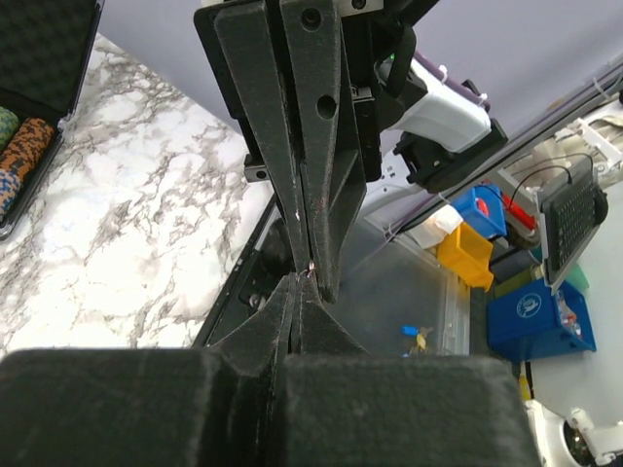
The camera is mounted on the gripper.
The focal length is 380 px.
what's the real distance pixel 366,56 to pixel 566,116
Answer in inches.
25.0 inches
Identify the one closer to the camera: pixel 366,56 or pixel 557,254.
pixel 366,56
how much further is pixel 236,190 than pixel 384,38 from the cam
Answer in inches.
20.7 inches
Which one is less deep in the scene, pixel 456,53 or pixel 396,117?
pixel 396,117
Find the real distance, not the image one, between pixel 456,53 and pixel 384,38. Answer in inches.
19.1 inches
